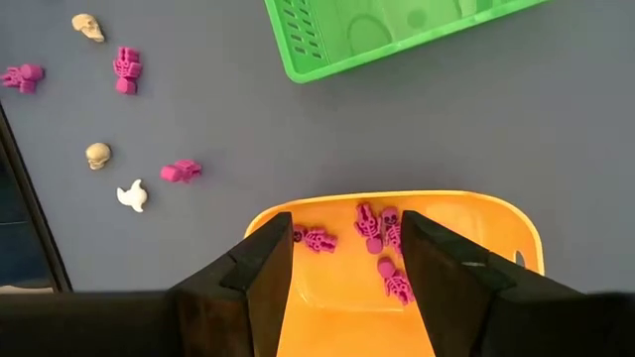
So, the yellow tray located at [347, 321] or the white ghost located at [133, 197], which would you say is farther from the gripper's fingertips?
=> white ghost
Is moving the gripper left a move away from the pink trinket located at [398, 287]? Return a boolean.
=> True
Image-space vertical direction of the pink trinket relative to the white ghost: up or down?
=> down
Is a 20 cm forward movement of the gripper going to overshoot the pink trinket with the fingertips? Return a boolean.
=> True
